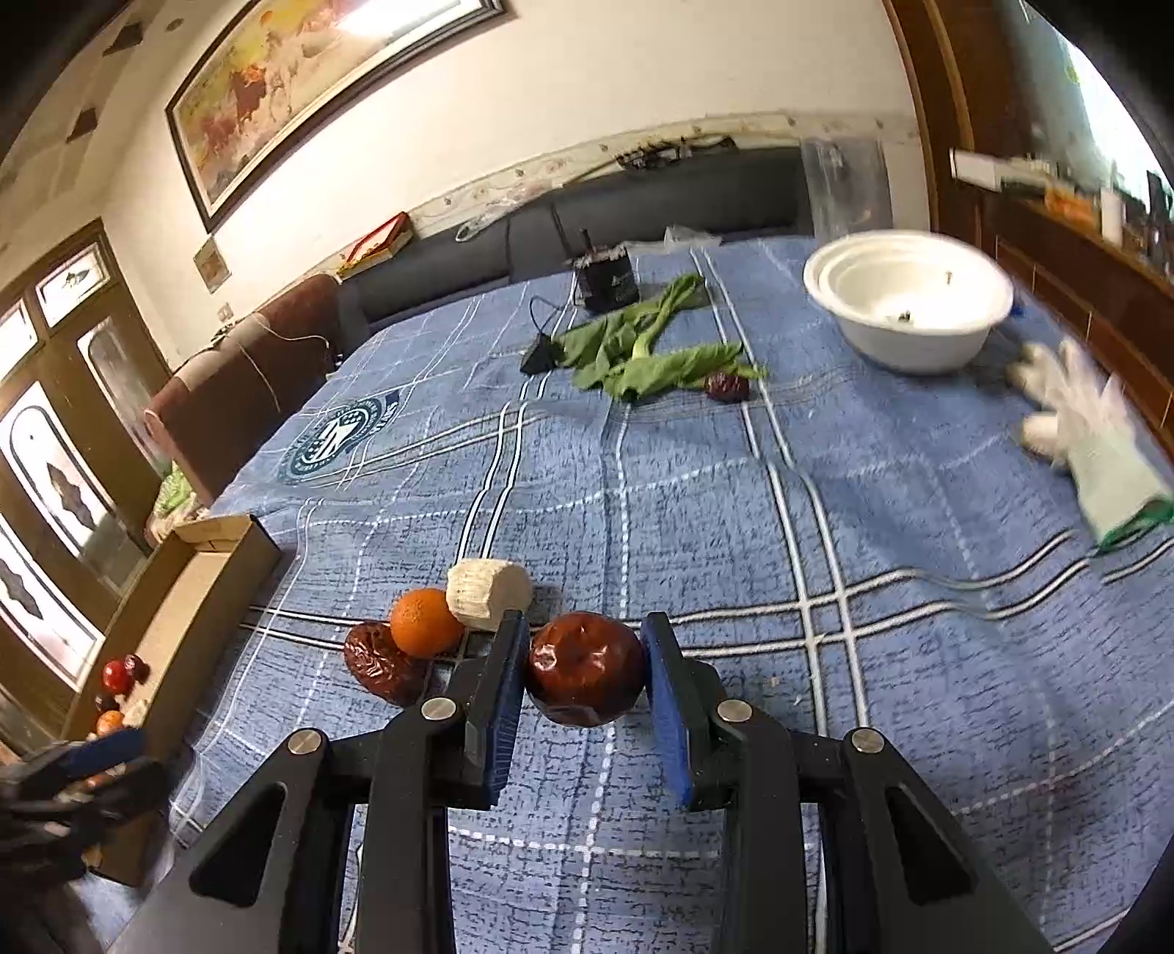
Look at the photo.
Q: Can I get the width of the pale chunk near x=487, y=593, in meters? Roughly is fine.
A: It measures about 0.04 meters.
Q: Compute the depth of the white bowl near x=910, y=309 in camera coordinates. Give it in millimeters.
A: Approximately 238 millimeters.
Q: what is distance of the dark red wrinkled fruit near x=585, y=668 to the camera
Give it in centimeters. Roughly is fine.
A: The camera is 10 centimeters from the dark red wrinkled fruit near x=585, y=668.
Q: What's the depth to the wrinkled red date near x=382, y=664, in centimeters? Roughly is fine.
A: Around 16 centimeters.
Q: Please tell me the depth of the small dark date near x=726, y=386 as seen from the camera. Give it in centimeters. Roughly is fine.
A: It's 24 centimeters away.
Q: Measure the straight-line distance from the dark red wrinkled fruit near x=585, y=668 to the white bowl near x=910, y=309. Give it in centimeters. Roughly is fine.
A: roughly 33 centimeters
